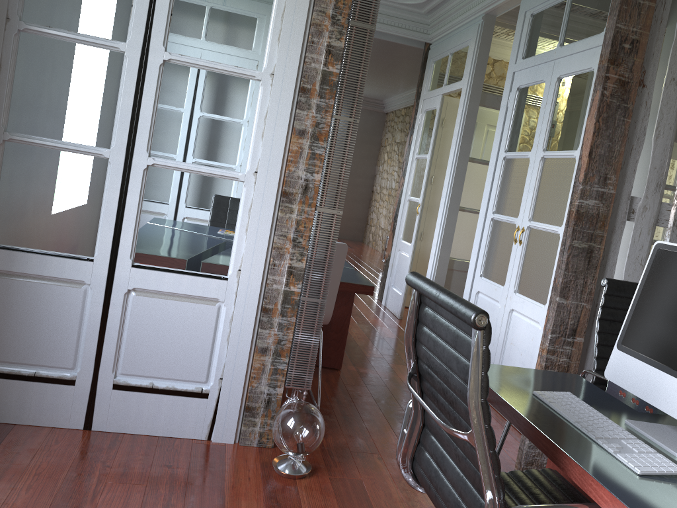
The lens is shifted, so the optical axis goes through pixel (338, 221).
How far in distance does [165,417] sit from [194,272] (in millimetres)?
641

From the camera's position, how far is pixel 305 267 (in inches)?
100

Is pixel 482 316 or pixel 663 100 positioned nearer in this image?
pixel 482 316

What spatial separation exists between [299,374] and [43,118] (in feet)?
4.89

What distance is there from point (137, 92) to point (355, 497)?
1.84 m

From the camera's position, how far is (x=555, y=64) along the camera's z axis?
3583 mm

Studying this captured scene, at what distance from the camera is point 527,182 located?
3.68 meters

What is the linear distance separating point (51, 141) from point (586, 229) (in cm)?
233

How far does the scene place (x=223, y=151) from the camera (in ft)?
8.10

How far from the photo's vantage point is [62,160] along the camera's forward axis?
2.36 m

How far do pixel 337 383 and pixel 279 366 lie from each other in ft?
3.59

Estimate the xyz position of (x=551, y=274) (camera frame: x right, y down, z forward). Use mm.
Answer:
(1195, 297, 3291)

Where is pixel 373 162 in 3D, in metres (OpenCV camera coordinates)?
(0.75, -1.25, 12.48)

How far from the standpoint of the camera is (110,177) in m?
2.38

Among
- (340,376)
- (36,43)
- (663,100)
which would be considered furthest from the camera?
(340,376)

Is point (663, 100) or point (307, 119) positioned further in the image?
point (663, 100)

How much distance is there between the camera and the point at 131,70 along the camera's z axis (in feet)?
7.73

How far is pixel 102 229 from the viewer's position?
240cm

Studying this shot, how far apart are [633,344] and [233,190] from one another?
5.29 ft

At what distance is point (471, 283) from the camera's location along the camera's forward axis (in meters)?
4.21

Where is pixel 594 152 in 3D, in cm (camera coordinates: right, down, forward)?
(115, -31, 264)

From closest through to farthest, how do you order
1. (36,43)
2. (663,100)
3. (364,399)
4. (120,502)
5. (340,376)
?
(120,502), (36,43), (663,100), (364,399), (340,376)

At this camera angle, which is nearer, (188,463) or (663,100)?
(188,463)
